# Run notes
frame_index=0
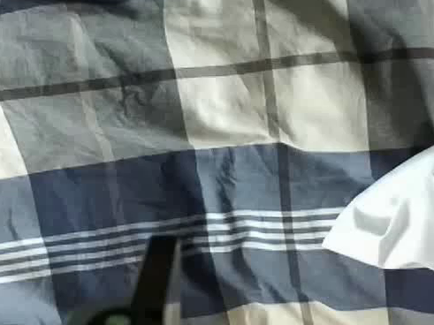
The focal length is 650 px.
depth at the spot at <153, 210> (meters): 0.584
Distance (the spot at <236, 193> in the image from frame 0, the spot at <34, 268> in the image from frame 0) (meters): 0.206
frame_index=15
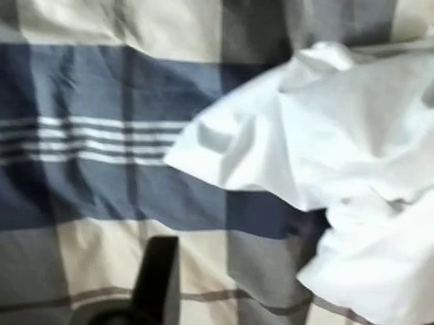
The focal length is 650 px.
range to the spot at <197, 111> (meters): 0.519
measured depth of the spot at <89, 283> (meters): 0.585
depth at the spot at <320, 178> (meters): 0.469
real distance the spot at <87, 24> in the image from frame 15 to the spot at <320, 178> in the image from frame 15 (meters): 0.210
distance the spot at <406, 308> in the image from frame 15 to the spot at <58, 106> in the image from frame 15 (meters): 0.310
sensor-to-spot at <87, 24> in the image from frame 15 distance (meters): 0.499
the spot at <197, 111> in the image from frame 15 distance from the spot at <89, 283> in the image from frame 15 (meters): 0.193
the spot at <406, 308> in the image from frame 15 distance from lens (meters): 0.468
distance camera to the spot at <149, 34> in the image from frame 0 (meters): 0.548
